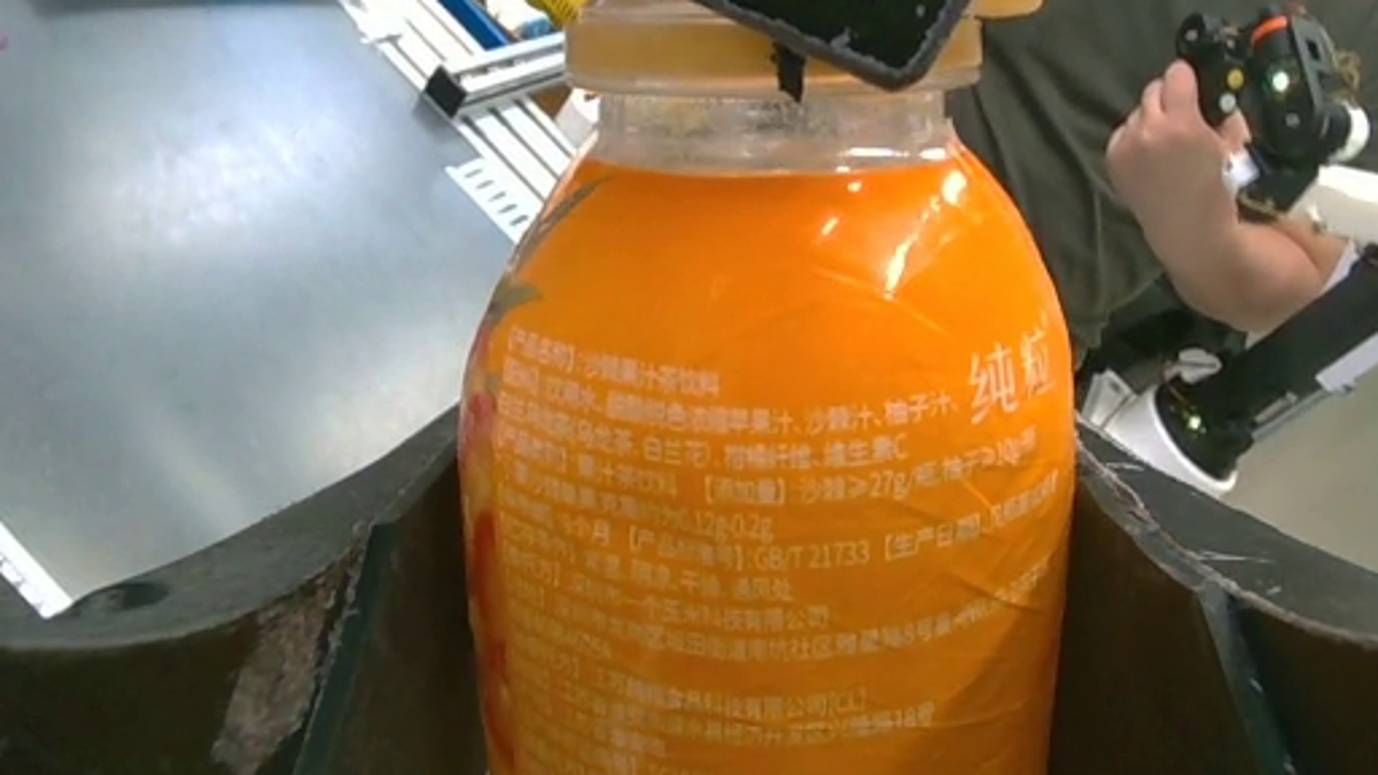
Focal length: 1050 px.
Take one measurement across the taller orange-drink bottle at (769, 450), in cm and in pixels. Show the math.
True span ≈ 5.9 cm
Endpoints: (461, 450), (1072, 450)
Span in pixels = 1072 − 461 = 611 px
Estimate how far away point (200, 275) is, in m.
0.535
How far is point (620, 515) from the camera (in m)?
0.086
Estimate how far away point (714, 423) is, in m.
0.084
